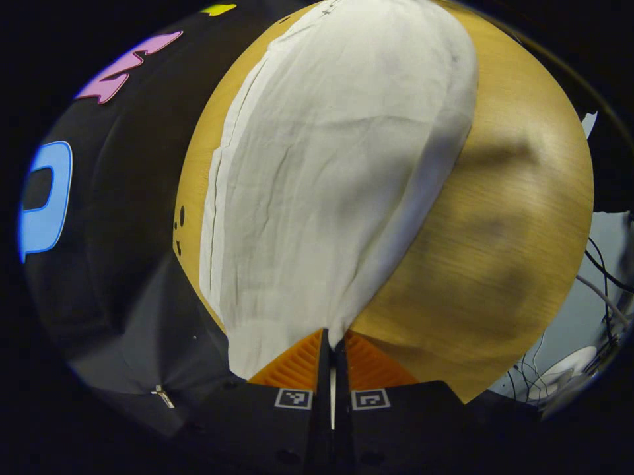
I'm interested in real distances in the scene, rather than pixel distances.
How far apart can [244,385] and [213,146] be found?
0.425 metres

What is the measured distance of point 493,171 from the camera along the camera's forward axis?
77mm

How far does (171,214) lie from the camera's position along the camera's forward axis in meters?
0.555

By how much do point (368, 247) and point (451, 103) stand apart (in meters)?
0.120

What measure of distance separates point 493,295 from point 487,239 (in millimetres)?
34

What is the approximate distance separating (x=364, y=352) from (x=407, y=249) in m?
0.073

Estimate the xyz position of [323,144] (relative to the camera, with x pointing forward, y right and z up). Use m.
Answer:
(0.147, 0.004, 0.080)

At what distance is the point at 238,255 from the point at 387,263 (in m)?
0.158

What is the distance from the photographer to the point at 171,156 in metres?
0.473

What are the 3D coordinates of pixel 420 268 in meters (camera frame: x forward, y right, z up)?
(0.105, 0.057, -0.019)

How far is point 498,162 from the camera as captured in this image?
74 mm

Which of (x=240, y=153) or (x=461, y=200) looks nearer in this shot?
(x=461, y=200)

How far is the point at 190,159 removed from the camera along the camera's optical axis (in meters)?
0.467

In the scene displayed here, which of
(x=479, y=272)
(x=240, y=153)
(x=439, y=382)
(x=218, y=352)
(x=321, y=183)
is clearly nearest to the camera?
(x=439, y=382)

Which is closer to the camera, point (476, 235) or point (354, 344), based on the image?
point (476, 235)

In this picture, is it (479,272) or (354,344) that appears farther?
(354,344)

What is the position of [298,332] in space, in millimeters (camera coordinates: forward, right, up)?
(155, -16, -87)

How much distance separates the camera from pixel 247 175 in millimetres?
208

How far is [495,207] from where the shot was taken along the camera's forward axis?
0.255ft

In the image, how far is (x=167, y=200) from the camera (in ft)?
1.722

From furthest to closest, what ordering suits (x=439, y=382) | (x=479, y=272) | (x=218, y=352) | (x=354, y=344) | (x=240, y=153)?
(x=218, y=352) > (x=240, y=153) > (x=354, y=344) > (x=479, y=272) > (x=439, y=382)

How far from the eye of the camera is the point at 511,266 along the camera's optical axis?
71 mm

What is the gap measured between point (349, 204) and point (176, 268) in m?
0.670
